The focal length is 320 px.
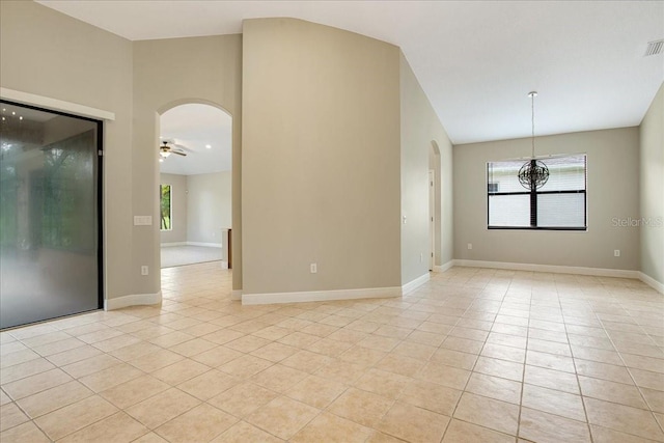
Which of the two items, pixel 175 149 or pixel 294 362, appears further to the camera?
pixel 175 149

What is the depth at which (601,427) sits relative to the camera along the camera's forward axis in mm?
1623

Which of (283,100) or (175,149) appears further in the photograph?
(175,149)

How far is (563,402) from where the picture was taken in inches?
73.0

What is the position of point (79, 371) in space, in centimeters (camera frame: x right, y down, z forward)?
(-178, 106, 225)

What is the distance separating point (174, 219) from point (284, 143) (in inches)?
400

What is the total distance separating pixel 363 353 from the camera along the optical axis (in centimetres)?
252

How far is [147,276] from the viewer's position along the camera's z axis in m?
4.03

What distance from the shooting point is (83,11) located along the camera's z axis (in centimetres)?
343

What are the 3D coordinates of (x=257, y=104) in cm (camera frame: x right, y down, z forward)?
(-91, -143, 389)

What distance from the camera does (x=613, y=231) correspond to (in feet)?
20.3

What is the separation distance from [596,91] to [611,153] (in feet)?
7.20

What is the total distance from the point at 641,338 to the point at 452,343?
70.0 inches

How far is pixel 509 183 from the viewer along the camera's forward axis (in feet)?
23.5

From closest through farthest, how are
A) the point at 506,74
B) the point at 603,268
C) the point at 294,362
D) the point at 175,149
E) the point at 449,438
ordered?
the point at 449,438, the point at 294,362, the point at 506,74, the point at 603,268, the point at 175,149

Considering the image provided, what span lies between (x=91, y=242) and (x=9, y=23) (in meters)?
2.26

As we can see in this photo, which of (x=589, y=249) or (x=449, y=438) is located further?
(x=589, y=249)

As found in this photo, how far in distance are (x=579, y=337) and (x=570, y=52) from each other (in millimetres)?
3273

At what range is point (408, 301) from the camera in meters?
4.06

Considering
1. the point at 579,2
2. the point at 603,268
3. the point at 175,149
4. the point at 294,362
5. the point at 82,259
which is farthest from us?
the point at 175,149

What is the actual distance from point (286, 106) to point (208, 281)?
326 cm

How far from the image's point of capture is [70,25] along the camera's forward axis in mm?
3475

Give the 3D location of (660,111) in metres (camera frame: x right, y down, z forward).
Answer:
(4.75, -1.59, 4.61)
